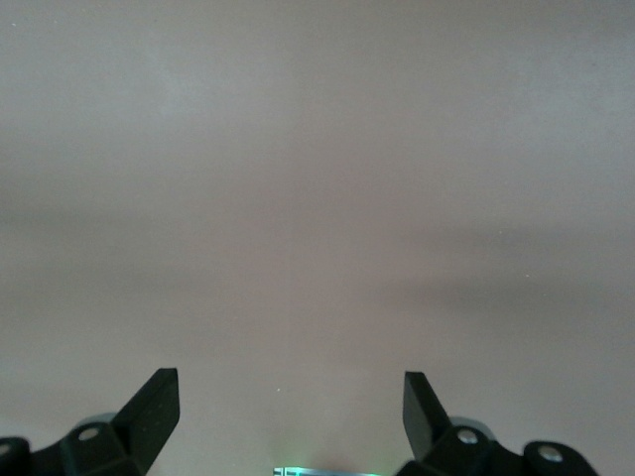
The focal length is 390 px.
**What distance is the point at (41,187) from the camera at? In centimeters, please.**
56.8 cm

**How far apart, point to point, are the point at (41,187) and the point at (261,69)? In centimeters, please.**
37.4 cm

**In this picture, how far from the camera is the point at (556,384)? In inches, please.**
23.6 in

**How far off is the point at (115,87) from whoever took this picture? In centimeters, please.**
52.7 cm

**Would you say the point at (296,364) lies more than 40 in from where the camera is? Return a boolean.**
false

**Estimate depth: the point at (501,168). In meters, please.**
0.526 m

